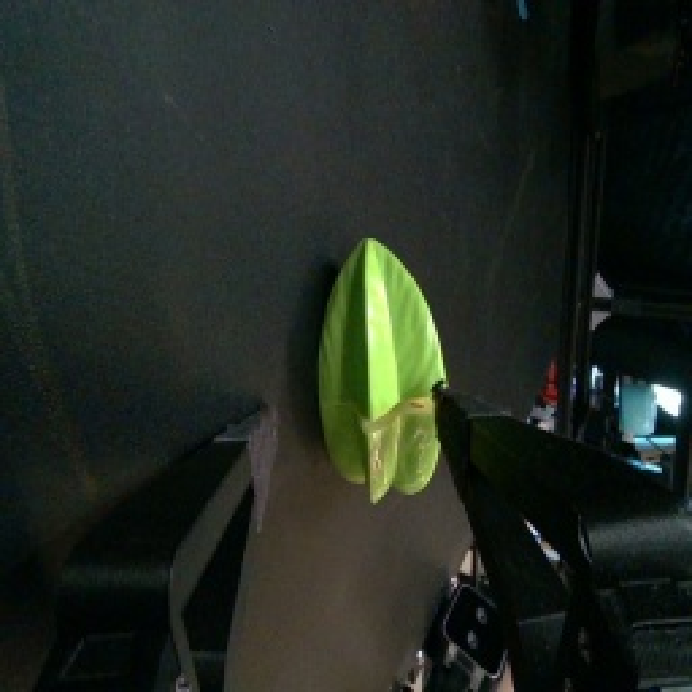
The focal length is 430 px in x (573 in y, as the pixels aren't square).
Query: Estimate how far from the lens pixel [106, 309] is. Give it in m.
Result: 0.100 meters
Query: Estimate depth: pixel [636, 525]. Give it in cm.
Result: 7.2 centimeters
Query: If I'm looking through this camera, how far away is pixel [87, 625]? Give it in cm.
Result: 6.8 centimeters
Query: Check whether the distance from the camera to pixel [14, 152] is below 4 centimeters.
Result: no
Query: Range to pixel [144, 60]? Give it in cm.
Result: 10.1 centimeters
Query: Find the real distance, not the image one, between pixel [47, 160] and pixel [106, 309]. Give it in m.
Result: 0.026 meters
